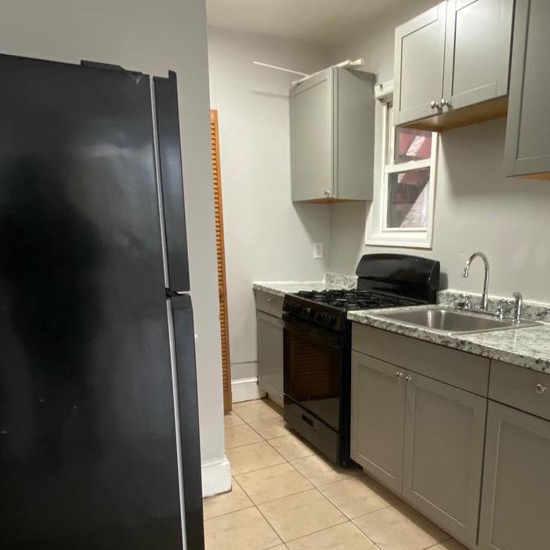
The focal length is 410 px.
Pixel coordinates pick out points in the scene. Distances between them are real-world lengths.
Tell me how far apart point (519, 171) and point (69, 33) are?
1.89 meters

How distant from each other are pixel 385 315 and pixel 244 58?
2.16 meters

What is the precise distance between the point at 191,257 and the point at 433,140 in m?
1.54

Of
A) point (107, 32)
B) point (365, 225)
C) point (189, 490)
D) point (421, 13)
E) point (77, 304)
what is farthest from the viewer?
point (365, 225)

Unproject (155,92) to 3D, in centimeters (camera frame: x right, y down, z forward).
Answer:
(-32, -51, 113)

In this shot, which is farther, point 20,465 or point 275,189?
point 275,189

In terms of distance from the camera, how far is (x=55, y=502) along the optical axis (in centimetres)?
127

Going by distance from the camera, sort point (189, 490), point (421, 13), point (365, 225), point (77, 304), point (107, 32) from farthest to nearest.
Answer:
point (365, 225), point (421, 13), point (107, 32), point (189, 490), point (77, 304)

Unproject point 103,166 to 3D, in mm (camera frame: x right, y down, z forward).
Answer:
(-428, -290, 1108)

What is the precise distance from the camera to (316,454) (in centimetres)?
259

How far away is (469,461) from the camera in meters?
1.59

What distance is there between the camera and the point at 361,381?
2.13m

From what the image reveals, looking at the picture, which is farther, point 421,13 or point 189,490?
point 421,13

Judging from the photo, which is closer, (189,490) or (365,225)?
(189,490)

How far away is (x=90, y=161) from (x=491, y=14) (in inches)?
66.4

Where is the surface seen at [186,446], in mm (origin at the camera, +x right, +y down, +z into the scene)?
(-237, 478, 1352)

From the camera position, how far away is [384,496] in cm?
215

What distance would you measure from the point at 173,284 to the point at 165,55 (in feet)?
3.73

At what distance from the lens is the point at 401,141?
105 inches

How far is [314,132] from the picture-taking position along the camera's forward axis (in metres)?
2.85

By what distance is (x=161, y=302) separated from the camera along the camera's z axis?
1239mm

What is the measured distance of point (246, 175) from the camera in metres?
3.12

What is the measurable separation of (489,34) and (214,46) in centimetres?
198
